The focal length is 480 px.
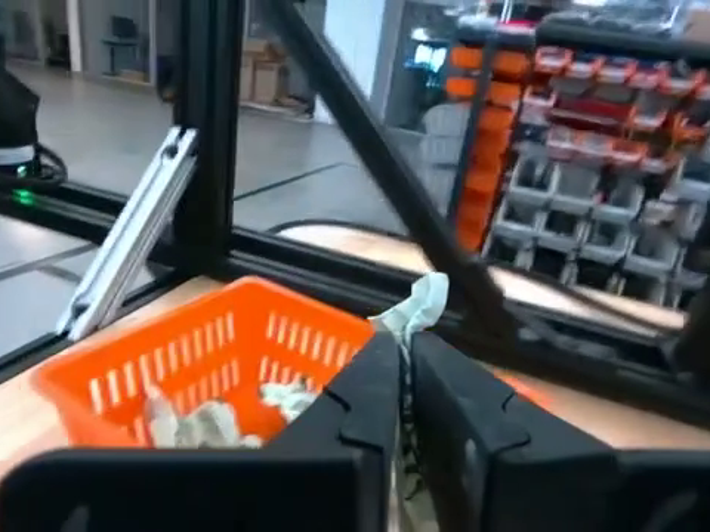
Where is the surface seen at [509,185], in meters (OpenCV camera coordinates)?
(0.630, -0.328, 1.950)

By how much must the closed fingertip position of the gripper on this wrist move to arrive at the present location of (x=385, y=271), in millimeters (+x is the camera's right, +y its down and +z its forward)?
(12, -15, 251)

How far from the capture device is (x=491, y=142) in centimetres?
214.0

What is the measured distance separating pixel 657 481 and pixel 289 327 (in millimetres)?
207

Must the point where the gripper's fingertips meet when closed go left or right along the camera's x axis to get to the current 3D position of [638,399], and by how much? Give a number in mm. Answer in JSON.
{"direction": "right", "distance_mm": 157}

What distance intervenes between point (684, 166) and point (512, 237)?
62.7 centimetres

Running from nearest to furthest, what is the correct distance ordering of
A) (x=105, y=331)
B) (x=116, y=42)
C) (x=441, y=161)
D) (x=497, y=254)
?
(x=105, y=331)
(x=497, y=254)
(x=441, y=161)
(x=116, y=42)

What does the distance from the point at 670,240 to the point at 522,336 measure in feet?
5.737

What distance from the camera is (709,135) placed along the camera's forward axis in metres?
1.536

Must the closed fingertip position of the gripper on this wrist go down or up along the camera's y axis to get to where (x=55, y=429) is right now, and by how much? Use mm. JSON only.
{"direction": "down", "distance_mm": 53}

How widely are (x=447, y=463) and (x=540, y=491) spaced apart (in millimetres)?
32

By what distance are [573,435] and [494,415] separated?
1.0cm

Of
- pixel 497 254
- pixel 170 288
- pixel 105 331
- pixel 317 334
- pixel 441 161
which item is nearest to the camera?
pixel 317 334

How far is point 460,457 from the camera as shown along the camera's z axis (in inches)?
2.80

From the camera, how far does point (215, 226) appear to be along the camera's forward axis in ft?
1.141

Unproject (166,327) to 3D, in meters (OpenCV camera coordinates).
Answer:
(-0.078, 0.025, 0.197)

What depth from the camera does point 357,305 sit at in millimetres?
325

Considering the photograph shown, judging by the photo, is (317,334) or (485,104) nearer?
(317,334)

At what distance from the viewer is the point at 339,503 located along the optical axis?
0.035 m

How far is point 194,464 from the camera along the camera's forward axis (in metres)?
0.034

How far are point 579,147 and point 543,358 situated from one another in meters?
1.716

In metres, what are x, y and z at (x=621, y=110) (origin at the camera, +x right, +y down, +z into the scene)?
(0.943, -0.551, 1.681)

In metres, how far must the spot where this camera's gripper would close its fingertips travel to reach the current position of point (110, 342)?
0.121

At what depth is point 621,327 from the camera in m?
0.331

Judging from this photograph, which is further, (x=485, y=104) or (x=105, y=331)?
(x=485, y=104)

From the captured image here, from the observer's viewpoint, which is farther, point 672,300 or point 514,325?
point 672,300

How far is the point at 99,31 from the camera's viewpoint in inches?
191.91
